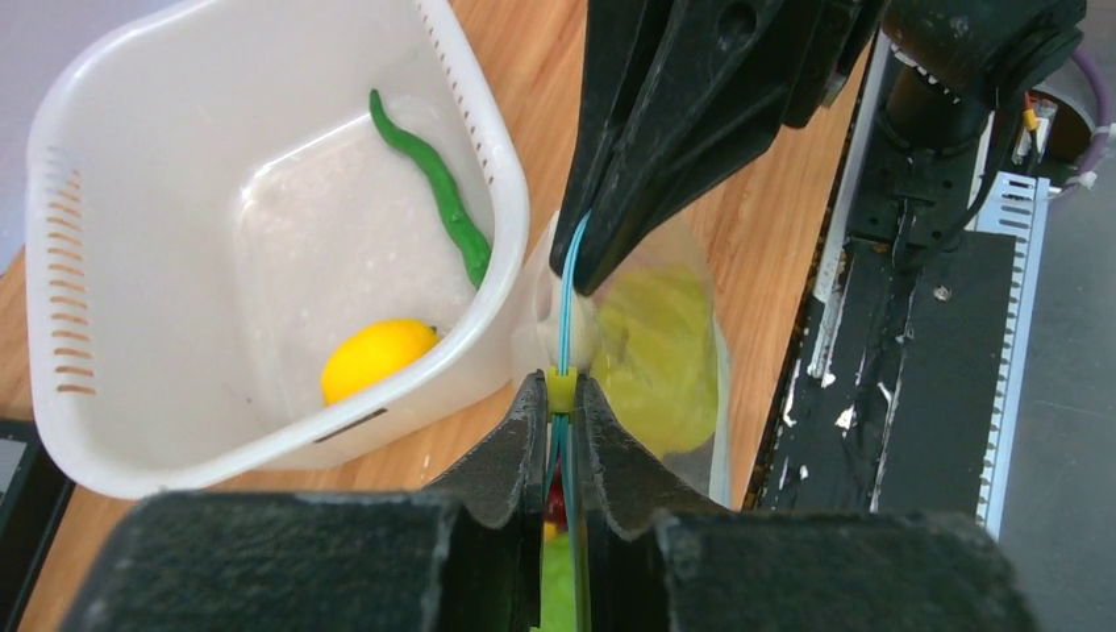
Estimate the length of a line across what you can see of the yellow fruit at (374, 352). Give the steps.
Real size ≈ 7.6 cm
Edge pixels: (321, 383), (425, 325)
Apparent size = √((425 − 321)² + (383 − 325)²) = 119 px
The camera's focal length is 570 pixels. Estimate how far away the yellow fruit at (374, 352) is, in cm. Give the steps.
Distance from the camera = focal length × real size ÷ apparent size = 570 × 7.6 ÷ 119 = 36.4 cm
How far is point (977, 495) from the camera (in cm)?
33.0
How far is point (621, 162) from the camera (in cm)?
14.0
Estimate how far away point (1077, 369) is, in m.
0.341
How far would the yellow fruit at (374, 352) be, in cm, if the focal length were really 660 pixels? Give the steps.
Distance from the camera = focal length × real size ÷ apparent size = 660 × 7.6 ÷ 119 = 42.2 cm
